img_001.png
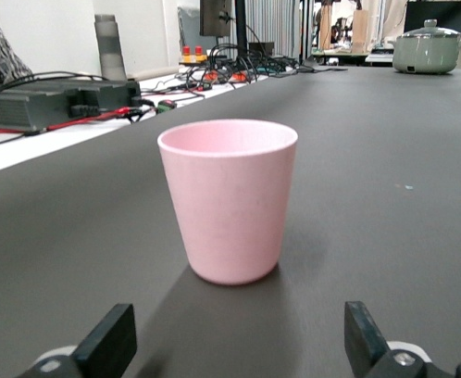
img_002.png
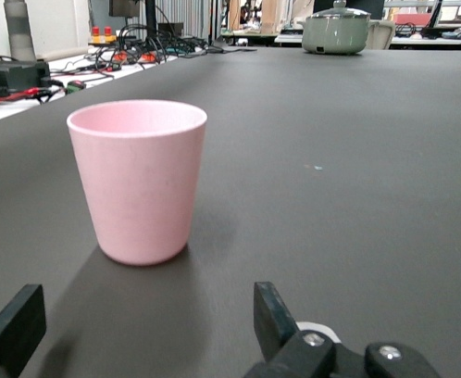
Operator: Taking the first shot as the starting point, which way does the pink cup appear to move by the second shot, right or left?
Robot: left
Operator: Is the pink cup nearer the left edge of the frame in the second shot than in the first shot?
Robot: yes
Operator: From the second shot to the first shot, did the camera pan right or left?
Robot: left
